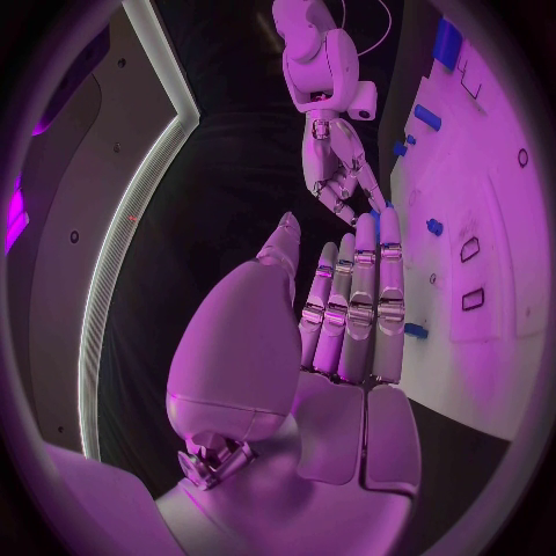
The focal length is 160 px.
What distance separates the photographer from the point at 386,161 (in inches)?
13.96

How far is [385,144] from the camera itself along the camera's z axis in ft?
1.216

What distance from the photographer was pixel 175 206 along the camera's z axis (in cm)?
79.9

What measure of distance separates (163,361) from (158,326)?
5.95 inches

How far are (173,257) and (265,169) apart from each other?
2.009 feet

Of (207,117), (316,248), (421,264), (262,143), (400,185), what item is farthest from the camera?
(207,117)

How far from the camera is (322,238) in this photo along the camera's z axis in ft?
2.047

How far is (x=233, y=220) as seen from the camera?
700 millimetres

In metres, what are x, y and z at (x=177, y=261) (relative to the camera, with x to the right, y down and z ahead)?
(-0.537, -0.072, 0.708)

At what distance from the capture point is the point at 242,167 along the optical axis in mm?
765

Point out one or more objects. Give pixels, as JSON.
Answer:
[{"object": "board", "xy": [499, 266]}]

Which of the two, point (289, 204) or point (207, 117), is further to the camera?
point (207, 117)

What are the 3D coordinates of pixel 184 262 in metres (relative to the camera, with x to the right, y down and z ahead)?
(-0.486, -0.065, 0.699)

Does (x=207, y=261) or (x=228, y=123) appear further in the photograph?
(x=228, y=123)

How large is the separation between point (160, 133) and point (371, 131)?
1.600 meters

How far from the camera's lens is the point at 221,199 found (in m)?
0.740

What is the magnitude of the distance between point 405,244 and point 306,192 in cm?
54.5

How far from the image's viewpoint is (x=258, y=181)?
0.726 metres
